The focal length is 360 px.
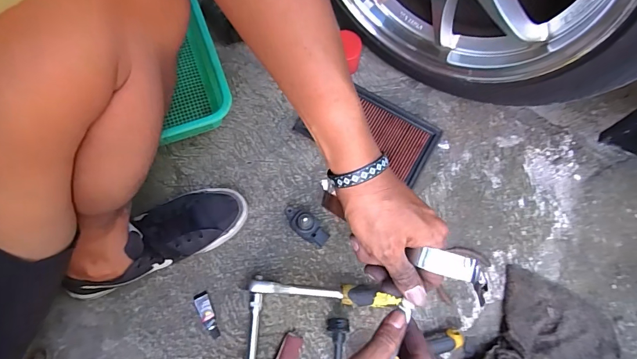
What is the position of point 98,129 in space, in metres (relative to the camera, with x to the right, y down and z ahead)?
(-0.155, -0.035, 0.256)

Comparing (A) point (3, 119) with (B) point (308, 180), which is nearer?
(A) point (3, 119)

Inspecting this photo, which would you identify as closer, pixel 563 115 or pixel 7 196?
pixel 7 196

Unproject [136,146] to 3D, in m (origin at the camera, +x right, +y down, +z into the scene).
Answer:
(-0.138, -0.025, 0.277)

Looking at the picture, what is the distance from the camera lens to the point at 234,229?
58.0 cm

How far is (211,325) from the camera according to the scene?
538 mm

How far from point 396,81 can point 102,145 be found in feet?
1.846

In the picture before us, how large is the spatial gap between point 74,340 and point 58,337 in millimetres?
23

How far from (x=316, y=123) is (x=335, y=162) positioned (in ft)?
0.117

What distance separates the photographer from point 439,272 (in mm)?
305

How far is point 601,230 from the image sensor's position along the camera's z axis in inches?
24.30

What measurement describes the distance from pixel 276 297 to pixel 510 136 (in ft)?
1.667

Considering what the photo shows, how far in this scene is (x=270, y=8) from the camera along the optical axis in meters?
0.250

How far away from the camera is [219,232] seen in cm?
56.1

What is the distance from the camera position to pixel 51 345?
0.516 metres

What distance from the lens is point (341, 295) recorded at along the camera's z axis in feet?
1.801

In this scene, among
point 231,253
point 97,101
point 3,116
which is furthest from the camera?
point 231,253

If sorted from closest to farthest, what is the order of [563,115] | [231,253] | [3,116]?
[3,116], [231,253], [563,115]

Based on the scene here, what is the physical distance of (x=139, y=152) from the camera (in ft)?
0.932

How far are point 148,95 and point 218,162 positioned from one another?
1.283 ft

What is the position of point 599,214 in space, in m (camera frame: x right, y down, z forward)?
(0.484, 0.060, 0.625)

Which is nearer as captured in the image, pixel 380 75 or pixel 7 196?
pixel 7 196

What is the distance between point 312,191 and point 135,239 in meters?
0.282
